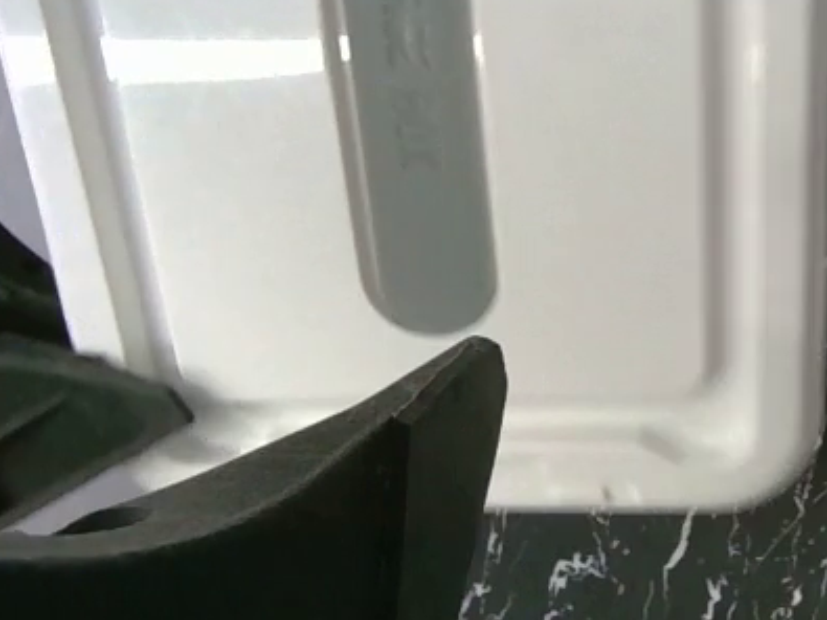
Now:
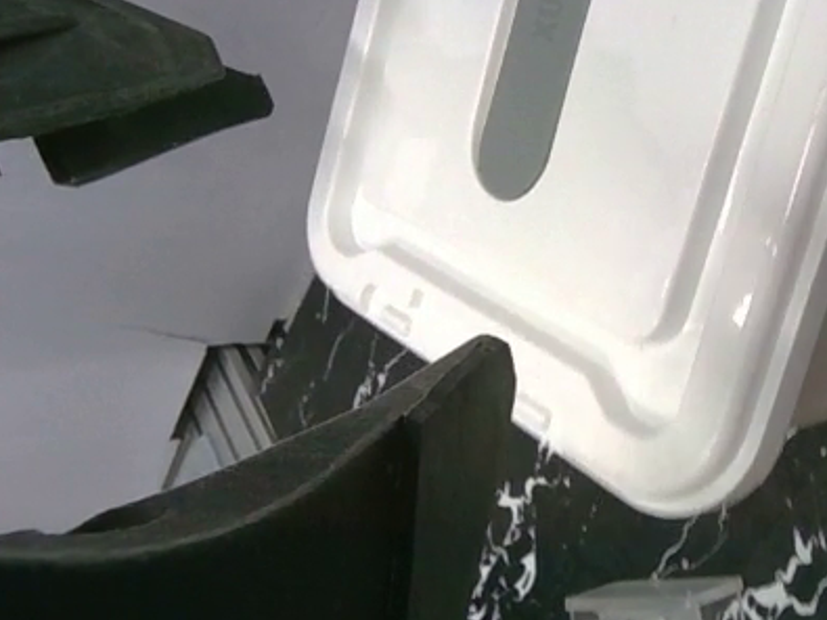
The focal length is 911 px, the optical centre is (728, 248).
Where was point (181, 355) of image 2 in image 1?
hidden
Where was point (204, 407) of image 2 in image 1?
out of view
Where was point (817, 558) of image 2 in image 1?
[723, 594]
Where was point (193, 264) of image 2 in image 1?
hidden
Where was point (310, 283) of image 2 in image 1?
hidden
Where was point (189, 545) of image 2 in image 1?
on the gripper
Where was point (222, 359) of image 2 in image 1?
hidden
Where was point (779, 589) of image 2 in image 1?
out of view
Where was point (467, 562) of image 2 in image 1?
on the gripper
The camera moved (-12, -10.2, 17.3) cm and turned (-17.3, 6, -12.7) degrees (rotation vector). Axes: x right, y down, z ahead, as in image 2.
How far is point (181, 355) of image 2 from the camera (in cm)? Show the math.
Match in image 1: hidden, so can't triangulate
Depth: about 67.3 cm
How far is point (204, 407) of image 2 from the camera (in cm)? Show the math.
Match in image 1: out of view, so can't triangulate
Depth: about 70.7 cm
